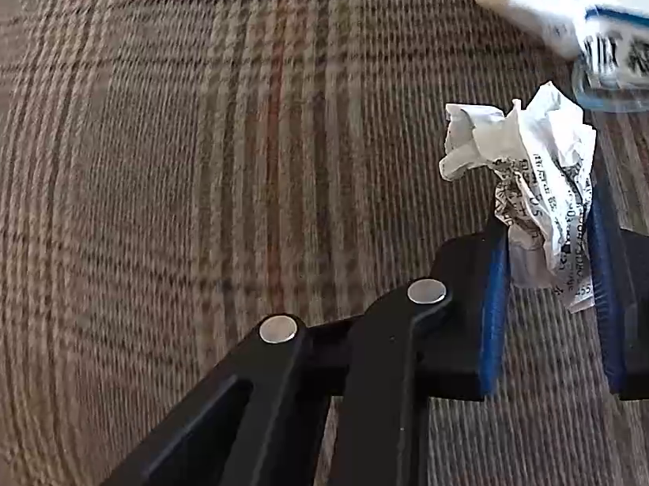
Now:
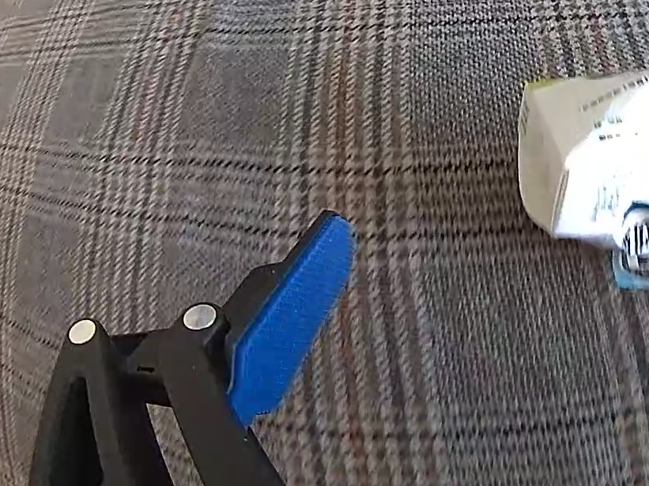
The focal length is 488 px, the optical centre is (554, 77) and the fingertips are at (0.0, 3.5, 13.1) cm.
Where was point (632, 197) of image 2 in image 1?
out of view
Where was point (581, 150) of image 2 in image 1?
out of view
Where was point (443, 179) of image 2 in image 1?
[391, 2]
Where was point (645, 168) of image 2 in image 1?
out of view
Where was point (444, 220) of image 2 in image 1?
[389, 40]
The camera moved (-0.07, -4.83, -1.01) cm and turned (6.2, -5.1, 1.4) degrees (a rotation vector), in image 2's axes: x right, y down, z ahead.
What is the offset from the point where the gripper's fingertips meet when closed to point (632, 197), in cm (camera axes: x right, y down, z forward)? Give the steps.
Same point in image 1: out of view, so can't triangulate
Depth by eye: about 14.5 cm
Right of the camera: about 2.4 cm
Down from the camera: about 3.7 cm
Offset = (right, down, depth) - fingertips = (2.4, 3.7, 14.5) - (0.0, 3.5, 13.1) = (2.4, 0.2, 1.4) cm
If I closed now, would that point be between the fingertips? maybe
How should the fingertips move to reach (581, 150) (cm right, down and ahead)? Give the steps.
Same point in image 1: out of view, so can't triangulate
Depth by eye: about 12.6 cm
Right of the camera = (x - centre x) * depth / focal length = (581 - 554) * 12.6 / 488 = 0.7 cm
Down from the camera = (y - centre y) * depth / focal length = (150 - 77) * 12.6 / 488 = 1.9 cm
Offset = (right, down, depth) - fingertips = (0.7, 1.9, 12.6) - (0.0, 3.5, 13.1) = (0.7, -1.6, -0.5) cm
If I closed now, would that point be between the fingertips? maybe
